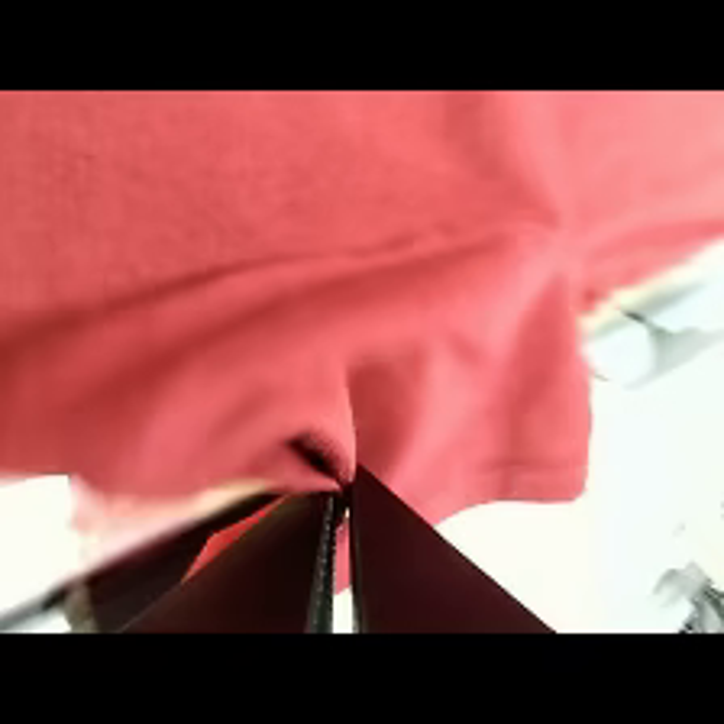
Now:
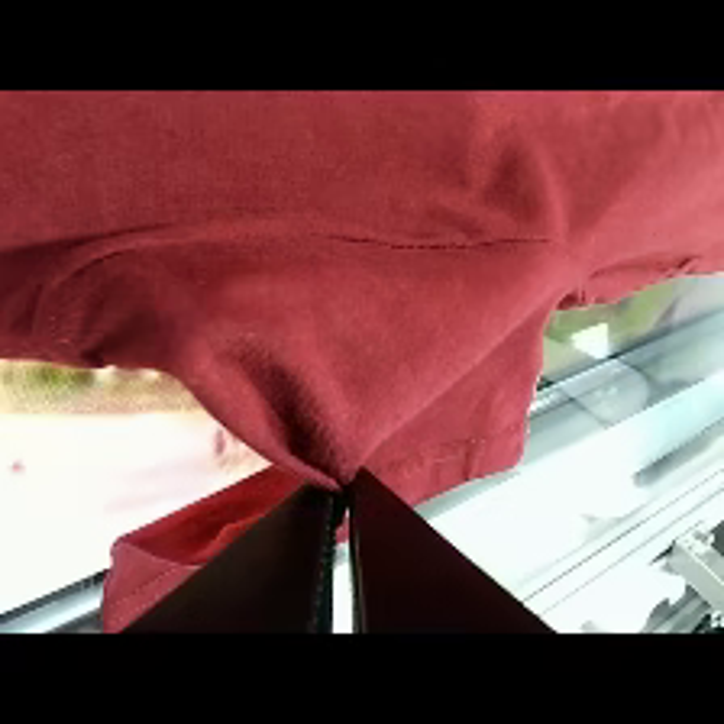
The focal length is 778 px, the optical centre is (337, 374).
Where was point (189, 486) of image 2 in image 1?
[93, 537]
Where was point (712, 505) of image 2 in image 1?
out of view
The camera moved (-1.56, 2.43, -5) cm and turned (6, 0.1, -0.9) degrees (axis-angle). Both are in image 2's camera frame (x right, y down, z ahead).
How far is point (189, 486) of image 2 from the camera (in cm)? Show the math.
In image 1: (93, 537)
Lens distortion: small
Without the rotation = (93, 537) rotated by (-6, -0.1, 0.9) degrees = (81, 620)
Disparity in y = 620 − 486 = 134 px
Pixels from centre = 620 − 374 = 246 px
Depth = (focal length × move down − pixels from centre × move ahead) / disparity = (778 × 2.43 − 246 × (-5)) / 134 = (1890.54 − (-1230)) / 134 = 3120.54 / 134 = 23.3 cm
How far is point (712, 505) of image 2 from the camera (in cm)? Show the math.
In image 1: out of view, so can't triangulate
Depth ≈ 48.9 cm
